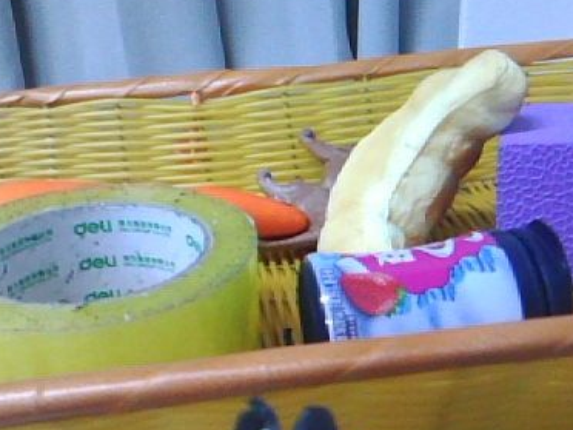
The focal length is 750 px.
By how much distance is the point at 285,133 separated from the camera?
1.360 feet

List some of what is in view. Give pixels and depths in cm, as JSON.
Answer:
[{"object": "tape", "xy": [87, 287], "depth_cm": 29.3}, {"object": "yellow basket", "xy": [241, 379], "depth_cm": 15.5}]

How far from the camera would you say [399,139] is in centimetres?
31.6

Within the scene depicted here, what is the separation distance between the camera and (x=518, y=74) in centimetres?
29.4

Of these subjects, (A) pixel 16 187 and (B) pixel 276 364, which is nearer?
(B) pixel 276 364

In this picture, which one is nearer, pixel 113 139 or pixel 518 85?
pixel 518 85

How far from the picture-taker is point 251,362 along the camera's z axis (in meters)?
0.156

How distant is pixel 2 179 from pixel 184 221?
0.571 feet

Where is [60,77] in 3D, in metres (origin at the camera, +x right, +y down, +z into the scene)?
(-0.185, -0.112, 0.624)

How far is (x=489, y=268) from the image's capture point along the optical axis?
0.229 meters

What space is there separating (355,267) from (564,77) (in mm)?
244

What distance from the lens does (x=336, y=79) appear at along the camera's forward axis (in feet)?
1.377

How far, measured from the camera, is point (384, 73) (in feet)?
1.382

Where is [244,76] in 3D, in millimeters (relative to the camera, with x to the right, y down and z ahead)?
(-23, -75, 416)

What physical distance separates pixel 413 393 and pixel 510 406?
26 millimetres

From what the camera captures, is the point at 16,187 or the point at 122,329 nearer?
the point at 122,329

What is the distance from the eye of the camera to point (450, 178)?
31.2 cm

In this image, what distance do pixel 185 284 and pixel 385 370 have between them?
82 millimetres
